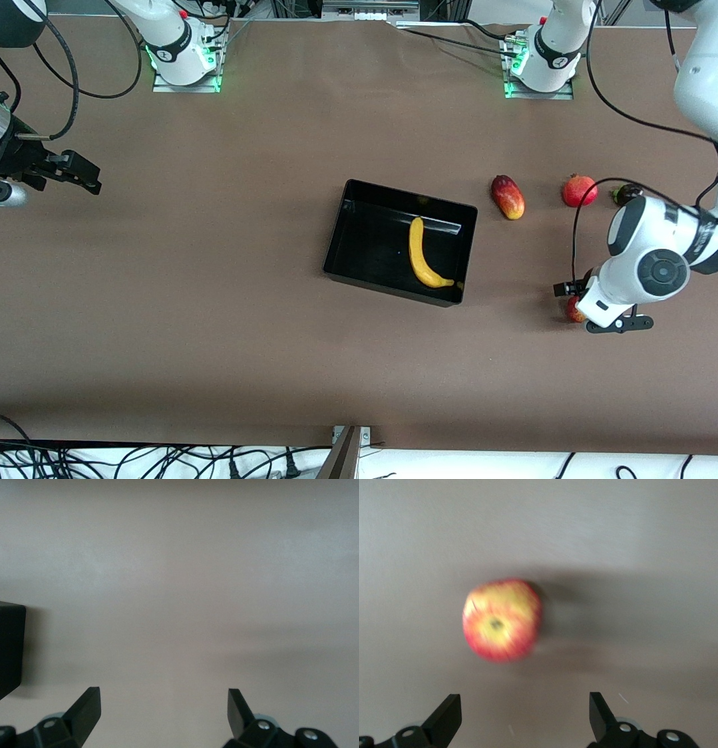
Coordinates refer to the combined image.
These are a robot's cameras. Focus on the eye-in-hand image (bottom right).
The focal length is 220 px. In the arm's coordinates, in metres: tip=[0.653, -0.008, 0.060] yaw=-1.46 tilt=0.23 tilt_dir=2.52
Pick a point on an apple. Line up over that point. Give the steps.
Apple: at (502, 621)
Spot straight below the gripper: (540, 658)
Error right in the image ≈ -0.019 m
Error up in the image ≈ 0.057 m
Image right, in the arm's axes = (cos(yaw), sin(yaw)) = (cos(-1.46), sin(-1.46)) = (0.111, -0.994)
Image up, in the arm's axes = (-sin(yaw), cos(yaw)) = (0.994, 0.111)
Move = error right * image right + error up * image up = -0.019 * (0.111, -0.994) + 0.057 * (0.994, 0.111) = (0.055, 0.025) m
Goal = tip + move = (0.653, -0.008) + (0.055, 0.025) = (0.708, 0.017) m
Distance to move = sqrt(0.055^2 + 0.025^2) = 0.060 m
Lined up before the move (within 0.02 m)? 0.060 >= 0.02, so no
